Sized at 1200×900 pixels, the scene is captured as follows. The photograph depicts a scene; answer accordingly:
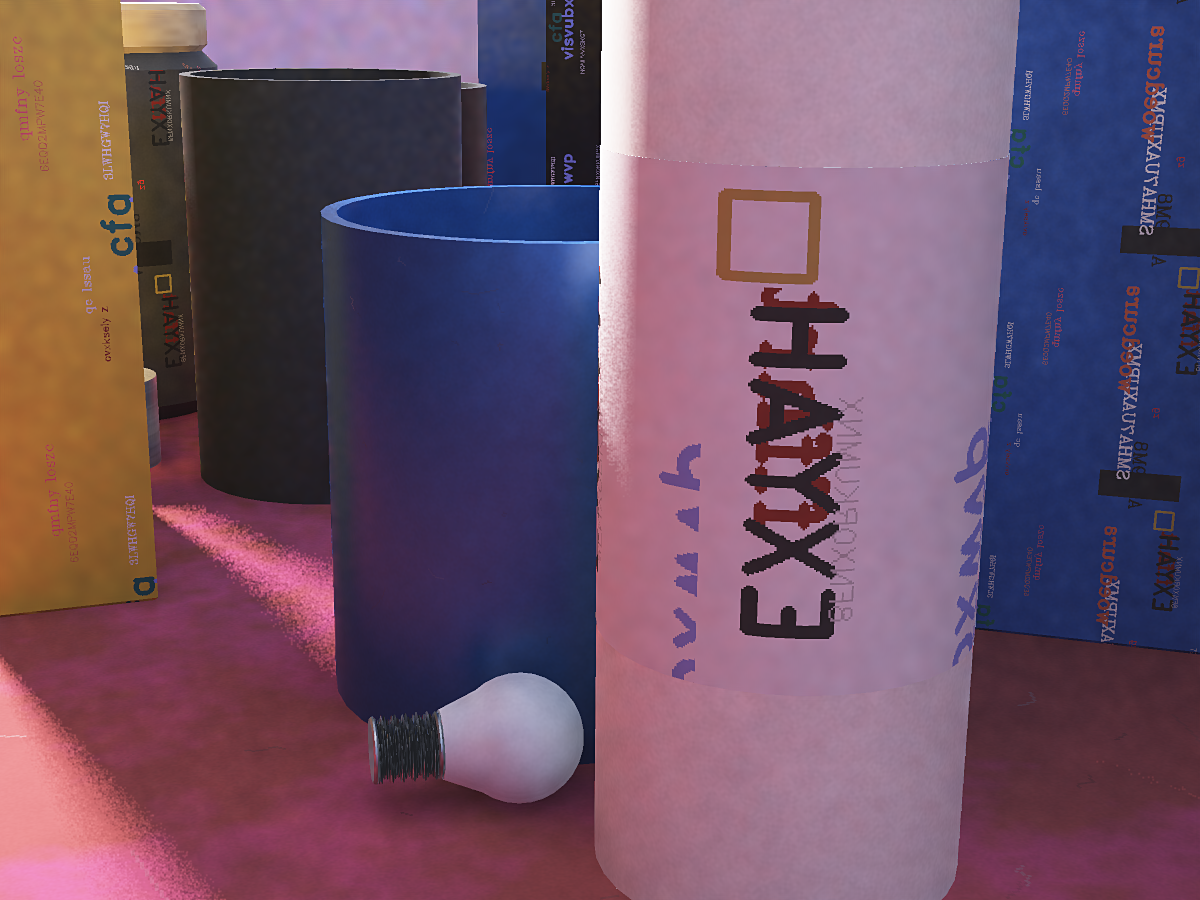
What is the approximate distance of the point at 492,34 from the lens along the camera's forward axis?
0.67 metres

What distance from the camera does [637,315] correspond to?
0.24 m

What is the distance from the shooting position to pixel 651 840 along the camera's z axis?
0.26 m

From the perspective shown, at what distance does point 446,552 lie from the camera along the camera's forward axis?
30.1 cm

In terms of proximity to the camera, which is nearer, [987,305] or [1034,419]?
[987,305]

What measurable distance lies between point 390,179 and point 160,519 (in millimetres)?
110

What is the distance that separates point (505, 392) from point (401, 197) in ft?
0.26

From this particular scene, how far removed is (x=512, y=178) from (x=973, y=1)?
0.47 m

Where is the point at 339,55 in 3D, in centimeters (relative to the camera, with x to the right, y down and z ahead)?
(-14.5, -22.0, 93.5)

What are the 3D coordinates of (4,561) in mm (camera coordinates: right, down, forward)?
(-133, 25, 374)

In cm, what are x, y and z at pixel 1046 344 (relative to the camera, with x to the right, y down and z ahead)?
(9.5, -2.2, 35.5)

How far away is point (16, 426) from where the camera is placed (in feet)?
1.21

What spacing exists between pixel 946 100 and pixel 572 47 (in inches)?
14.13

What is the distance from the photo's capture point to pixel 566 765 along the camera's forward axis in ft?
0.94

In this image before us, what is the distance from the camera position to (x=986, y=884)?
268 millimetres

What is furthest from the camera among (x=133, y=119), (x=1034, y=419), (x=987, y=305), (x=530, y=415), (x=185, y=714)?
(x=133, y=119)

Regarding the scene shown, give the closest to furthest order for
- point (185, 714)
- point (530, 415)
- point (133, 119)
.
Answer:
point (530, 415) < point (185, 714) < point (133, 119)

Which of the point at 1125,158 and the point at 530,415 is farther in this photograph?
the point at 1125,158

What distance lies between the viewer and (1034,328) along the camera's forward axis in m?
0.35

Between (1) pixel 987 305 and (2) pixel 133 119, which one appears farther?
(2) pixel 133 119

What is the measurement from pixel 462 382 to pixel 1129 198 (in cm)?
14.8

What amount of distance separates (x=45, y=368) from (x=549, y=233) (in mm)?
114

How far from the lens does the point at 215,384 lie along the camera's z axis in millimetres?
467
